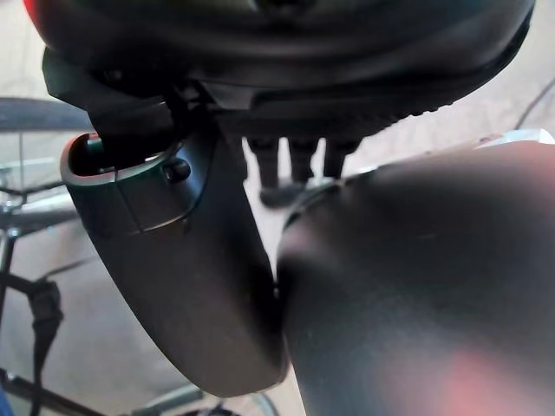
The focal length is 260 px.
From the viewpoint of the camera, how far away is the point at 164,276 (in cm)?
6.4

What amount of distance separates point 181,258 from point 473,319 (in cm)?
5.8

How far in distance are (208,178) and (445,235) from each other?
2.02 inches

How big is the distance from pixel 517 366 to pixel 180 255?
62 mm

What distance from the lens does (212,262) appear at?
6.4 centimetres

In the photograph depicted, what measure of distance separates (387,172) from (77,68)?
2.79 inches

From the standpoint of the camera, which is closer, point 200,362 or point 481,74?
point 481,74

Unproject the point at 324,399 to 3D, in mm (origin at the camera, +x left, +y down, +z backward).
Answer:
(-10, 39, -56)

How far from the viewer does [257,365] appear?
80 mm

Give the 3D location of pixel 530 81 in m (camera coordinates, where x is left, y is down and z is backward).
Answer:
(-0.598, -0.319, -0.607)

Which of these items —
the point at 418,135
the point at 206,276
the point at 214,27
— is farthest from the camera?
the point at 418,135

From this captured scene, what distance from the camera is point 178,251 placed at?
0.060 m

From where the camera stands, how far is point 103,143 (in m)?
0.057

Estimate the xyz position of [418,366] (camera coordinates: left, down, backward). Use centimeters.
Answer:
(-2.5, 2.6, -4.5)

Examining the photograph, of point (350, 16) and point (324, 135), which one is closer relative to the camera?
point (350, 16)

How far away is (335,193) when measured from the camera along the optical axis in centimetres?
7.1

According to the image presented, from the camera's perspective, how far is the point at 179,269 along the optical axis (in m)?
0.063

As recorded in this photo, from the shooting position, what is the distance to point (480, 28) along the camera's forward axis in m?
0.045

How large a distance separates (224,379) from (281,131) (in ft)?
0.266

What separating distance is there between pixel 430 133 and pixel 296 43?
696 millimetres

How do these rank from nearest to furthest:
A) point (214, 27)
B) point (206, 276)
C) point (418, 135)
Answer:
point (214, 27)
point (206, 276)
point (418, 135)

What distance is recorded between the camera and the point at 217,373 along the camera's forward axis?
86mm

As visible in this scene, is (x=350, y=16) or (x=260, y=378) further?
(x=260, y=378)
